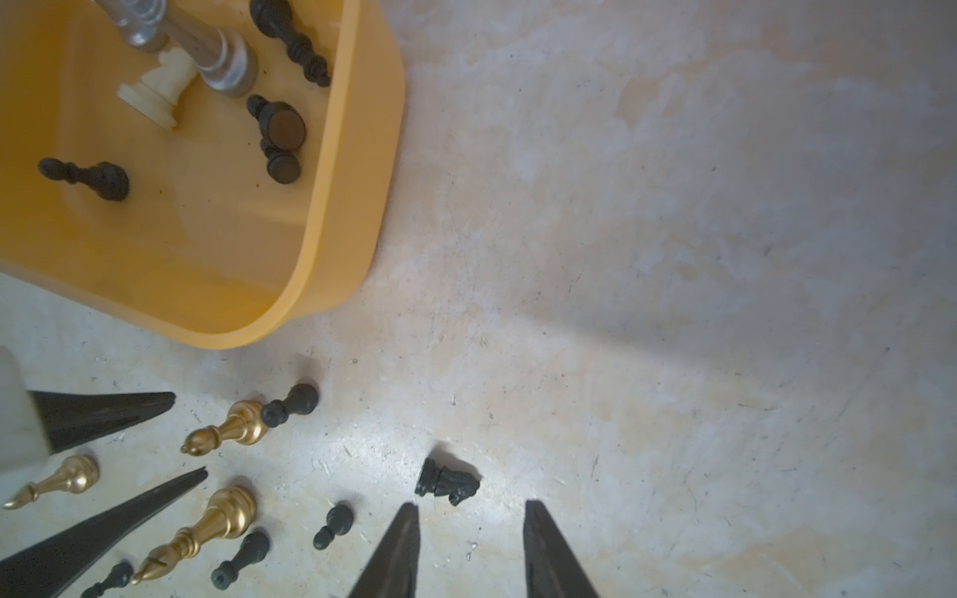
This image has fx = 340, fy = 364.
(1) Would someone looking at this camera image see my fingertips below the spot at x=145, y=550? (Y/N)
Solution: N
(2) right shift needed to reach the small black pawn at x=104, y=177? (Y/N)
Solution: N
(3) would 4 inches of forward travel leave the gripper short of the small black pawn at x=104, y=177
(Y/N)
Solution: Y
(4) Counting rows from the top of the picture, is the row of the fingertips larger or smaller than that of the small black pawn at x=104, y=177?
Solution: larger
